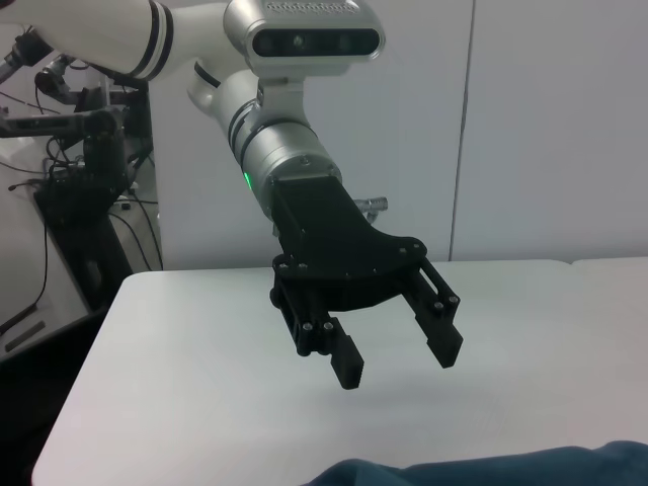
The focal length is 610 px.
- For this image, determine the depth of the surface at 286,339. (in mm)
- 635 millimeters from the camera.
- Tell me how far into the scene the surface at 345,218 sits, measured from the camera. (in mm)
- It's roughly 372 millimeters from the lens.
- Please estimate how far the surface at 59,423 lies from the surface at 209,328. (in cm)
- 18.9 centimeters or so.
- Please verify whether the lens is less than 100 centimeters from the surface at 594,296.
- yes
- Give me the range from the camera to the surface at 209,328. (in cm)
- Somewhere near 65.9 centimeters.
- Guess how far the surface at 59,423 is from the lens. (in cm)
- Depth: 50.2 centimeters.
